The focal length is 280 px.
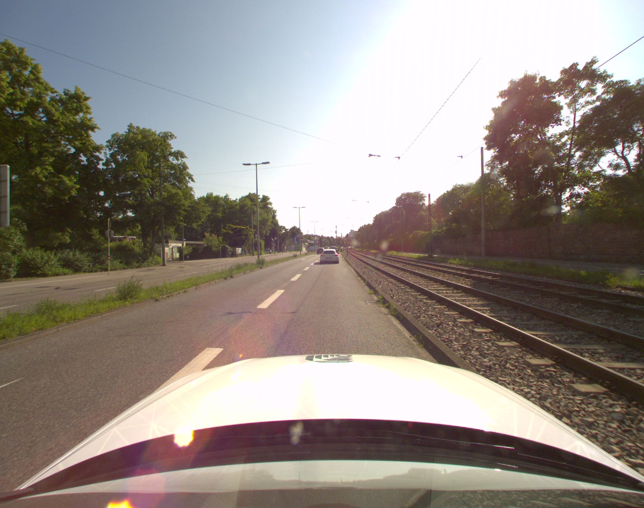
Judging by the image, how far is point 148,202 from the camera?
86.0ft

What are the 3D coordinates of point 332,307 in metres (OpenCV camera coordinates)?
(0.27, 1.35, 7.36)

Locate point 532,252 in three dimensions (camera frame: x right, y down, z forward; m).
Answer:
(15.83, -0.11, 21.20)

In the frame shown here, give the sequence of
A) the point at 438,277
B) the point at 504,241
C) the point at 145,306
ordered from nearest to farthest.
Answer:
the point at 145,306, the point at 438,277, the point at 504,241

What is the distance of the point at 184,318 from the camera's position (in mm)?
6214

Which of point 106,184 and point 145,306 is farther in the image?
point 106,184

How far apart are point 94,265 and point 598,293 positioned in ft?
94.3

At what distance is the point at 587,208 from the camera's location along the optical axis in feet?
60.5

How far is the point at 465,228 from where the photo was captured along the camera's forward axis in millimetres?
32542

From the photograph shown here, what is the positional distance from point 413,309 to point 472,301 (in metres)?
2.03

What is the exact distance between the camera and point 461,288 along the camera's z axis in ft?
30.9

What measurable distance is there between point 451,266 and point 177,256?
5086 cm

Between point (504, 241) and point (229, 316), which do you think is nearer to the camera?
point (229, 316)

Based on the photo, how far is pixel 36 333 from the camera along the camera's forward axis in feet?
16.6

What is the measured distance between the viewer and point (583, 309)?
597 cm

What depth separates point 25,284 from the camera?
590 inches

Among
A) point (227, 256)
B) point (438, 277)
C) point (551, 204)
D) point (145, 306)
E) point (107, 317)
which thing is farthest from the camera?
point (227, 256)

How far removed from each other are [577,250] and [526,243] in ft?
15.1

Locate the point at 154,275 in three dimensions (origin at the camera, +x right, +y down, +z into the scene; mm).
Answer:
(-12000, 1510, 20573)

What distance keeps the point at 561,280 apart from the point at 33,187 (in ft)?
105

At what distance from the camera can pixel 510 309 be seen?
6.49m

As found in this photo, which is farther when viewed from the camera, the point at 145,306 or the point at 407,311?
the point at 145,306

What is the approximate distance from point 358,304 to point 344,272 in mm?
9706
